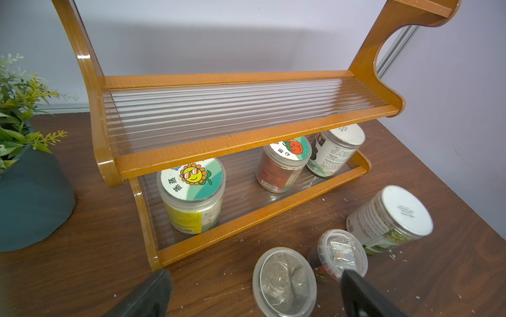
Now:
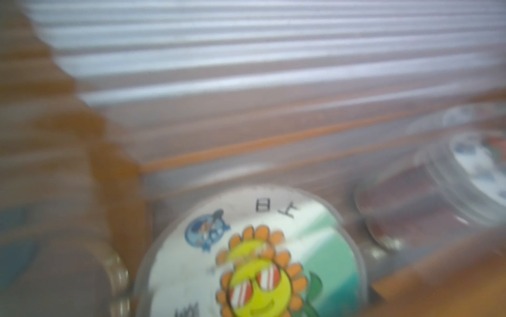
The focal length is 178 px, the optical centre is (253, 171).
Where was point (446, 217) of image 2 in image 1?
[272, 161]
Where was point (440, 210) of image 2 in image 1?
[270, 159]
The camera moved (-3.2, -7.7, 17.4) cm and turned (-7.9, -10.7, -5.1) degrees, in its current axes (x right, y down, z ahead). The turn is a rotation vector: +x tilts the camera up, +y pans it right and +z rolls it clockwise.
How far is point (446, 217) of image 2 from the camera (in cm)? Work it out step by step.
Match in image 1: (272, 161)
Lens distortion: small
Without the rotation = (272, 161) rotated by (7.9, 10.7, 5.1) degrees = (309, 138)
Shift in x = 309 - 446 = -137 px
Pixels from centre = 309 - 253 = 56 px
Depth = (focal length × move right - pixels from centre × move ahead) / shift = (178 × (-3.2) - 56 × 17.4) / (-137) = (-569.6 - 974.4) / (-137) = -1544 / (-137) = 11.3 cm
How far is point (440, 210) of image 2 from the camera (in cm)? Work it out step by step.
Match in image 1: (270, 159)
Lens distortion: small
Without the rotation = (270, 159) rotated by (7.9, 10.7, 5.1) degrees = (307, 136)
Shift in x = 307 - 440 = -133 px
Pixels from centre = 307 - 253 = 54 px
Depth = (focal length × move right - pixels from centre × move ahead) / shift = (178 × (-3.2) - 54 × 17.4) / (-133) = (-569.6 - 939.6) / (-133) = -1509.2 / (-133) = 11.3 cm
